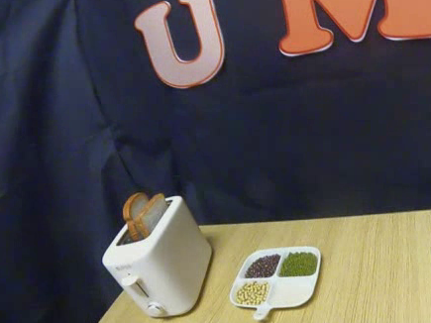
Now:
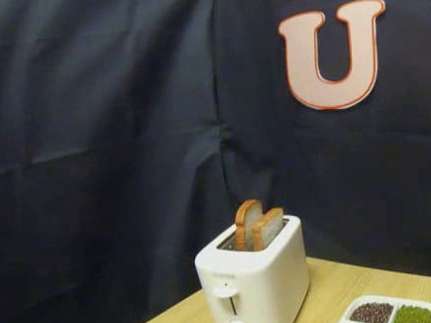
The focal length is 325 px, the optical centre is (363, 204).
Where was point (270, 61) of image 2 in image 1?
[137, 55]
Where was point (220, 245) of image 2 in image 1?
[120, 241]
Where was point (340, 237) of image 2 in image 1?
[242, 197]
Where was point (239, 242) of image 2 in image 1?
[133, 234]
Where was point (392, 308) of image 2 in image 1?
[280, 258]
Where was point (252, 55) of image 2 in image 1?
[120, 54]
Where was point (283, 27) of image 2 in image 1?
[138, 22]
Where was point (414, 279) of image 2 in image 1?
[303, 225]
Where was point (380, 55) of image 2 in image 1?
[223, 27]
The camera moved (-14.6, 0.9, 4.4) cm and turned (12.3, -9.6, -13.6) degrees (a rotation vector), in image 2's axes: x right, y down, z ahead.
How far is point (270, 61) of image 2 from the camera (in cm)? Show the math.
Match in image 1: (137, 55)
Lens distortion: too large to triangulate
Depth: about 79.5 cm
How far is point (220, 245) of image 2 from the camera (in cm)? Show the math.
Match in image 1: (120, 241)
Lens distortion: too large to triangulate
Depth: about 46.4 cm
